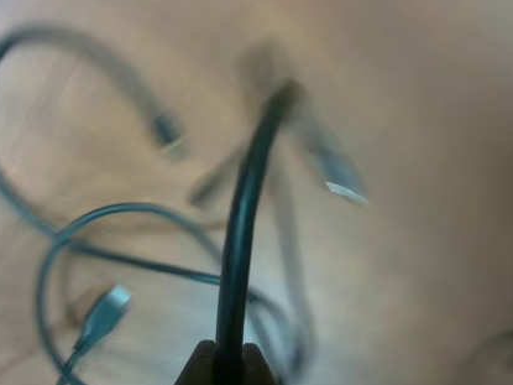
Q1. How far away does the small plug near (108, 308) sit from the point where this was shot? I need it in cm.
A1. Approximately 30.5 centimetres.

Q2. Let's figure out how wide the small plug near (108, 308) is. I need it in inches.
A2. Approximately 0.9 inches.

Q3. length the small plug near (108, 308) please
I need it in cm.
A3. Approximately 5.7 centimetres.

